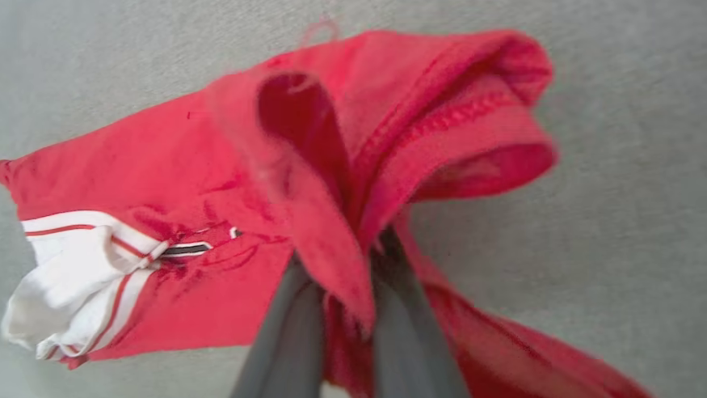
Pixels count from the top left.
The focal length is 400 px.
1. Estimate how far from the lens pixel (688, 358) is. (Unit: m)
0.151
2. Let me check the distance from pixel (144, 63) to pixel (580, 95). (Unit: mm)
271
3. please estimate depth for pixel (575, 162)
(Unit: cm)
16.0
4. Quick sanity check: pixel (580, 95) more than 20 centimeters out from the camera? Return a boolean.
false
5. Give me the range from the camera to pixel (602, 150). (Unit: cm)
15.6
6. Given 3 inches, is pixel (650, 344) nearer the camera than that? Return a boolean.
false
